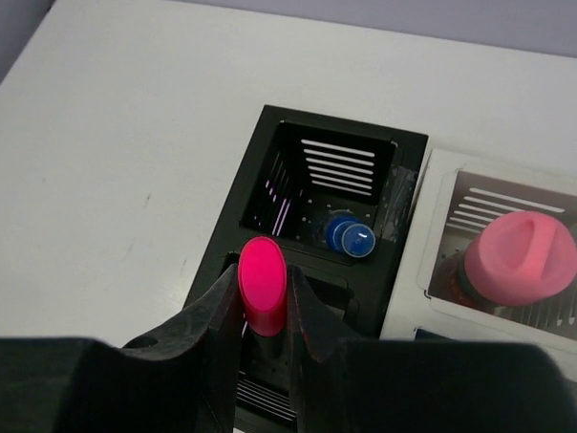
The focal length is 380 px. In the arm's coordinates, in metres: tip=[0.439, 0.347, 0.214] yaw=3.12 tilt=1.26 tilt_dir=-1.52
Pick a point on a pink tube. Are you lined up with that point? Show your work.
Pink tube: pixel (520, 259)
Spot straight below the gripper: (264, 274)
Offset right in the picture ≈ 0.108 m
Offset up in the picture ≈ 0.011 m
Picture right, in the arm's axes = (cos(yaw), sin(yaw)) = (cos(3.12), sin(3.12)) = (-1.000, 0.022)
Picture up, in the arm's axes = (-sin(yaw), cos(yaw)) = (-0.022, -1.000)
Move = offset right · picture right + offset up · picture up = 0.108 · (-1.000, 0.022) + 0.011 · (-0.022, -1.000) = (-0.108, -0.009) m
Target = tip + move = (0.439, 0.347) + (-0.108, -0.009) = (0.331, 0.338) m
Length of the move = √((-0.108)² + (-0.009)²) = 0.108 m
Lined up (within 0.02 m)? 0.108 ≥ 0.02, so no
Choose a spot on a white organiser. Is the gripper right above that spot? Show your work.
White organiser: pixel (425, 259)
Spot straight below the gripper: (264, 274)
Offset right in the picture ≈ 0.072 m
Offset up in the picture ≈ 0.021 m
Picture right, in the arm's axes = (cos(yaw), sin(yaw)) = (cos(3.12), sin(3.12)) = (-1.000, 0.022)
Picture up, in the arm's axes = (-sin(yaw), cos(yaw)) = (-0.022, -1.000)
Move = offset right · picture right + offset up · picture up = 0.072 · (-1.000, 0.022) + 0.021 · (-0.022, -1.000) = (-0.072, -0.019) m
Target = tip + move = (0.439, 0.347) + (-0.072, -0.019) = (0.367, 0.328) m
Length of the move = √((-0.072)² + (-0.019)²) = 0.074 m
Lined up (within 0.02 m)? 0.074 ≥ 0.02, so no
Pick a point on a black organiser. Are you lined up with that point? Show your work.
Black organiser: pixel (251, 191)
Spot straight below the gripper: (264, 274)
Offset right in the picture ≈ -0.025 m
Offset up in the picture ≈ 0.068 m
Picture right, in the arm's axes = (cos(yaw), sin(yaw)) = (cos(3.12), sin(3.12)) = (-1.000, 0.022)
Picture up, in the arm's axes = (-sin(yaw), cos(yaw)) = (-0.022, -1.000)
Move = offset right · picture right + offset up · picture up = -0.025 · (-1.000, 0.022) + 0.068 · (-0.022, -1.000) = (0.024, -0.069) m
Target = tip + move = (0.439, 0.347) + (0.024, -0.069) = (0.463, 0.278) m
Length of the move = √(0.024² + (-0.069)²) = 0.073 m
Lined up (within 0.02 m)? 0.073 ≥ 0.02, so no
